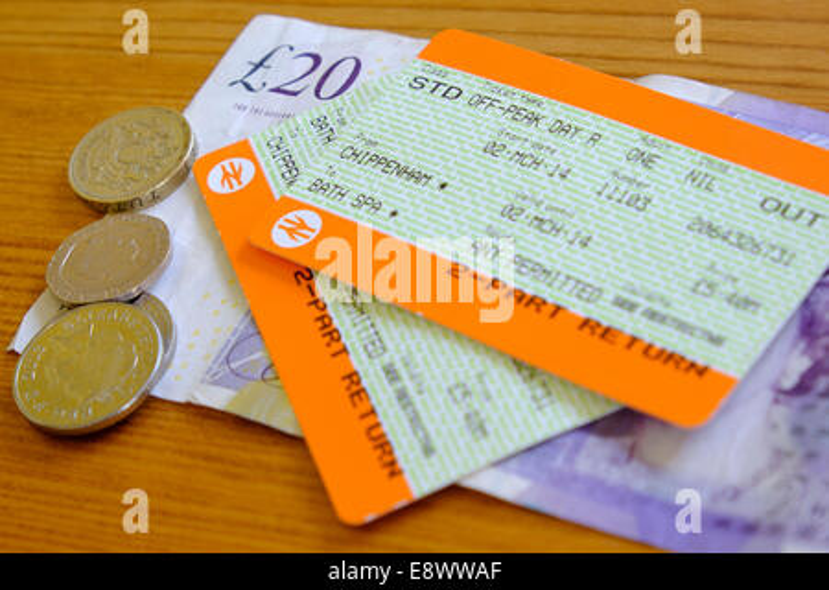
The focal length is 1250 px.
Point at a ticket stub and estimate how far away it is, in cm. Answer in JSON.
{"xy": [374, 351], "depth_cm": 18.2}
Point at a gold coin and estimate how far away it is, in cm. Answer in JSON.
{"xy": [87, 369], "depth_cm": 18.8}
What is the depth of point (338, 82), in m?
0.22
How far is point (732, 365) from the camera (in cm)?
17.1
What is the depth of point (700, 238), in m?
0.18
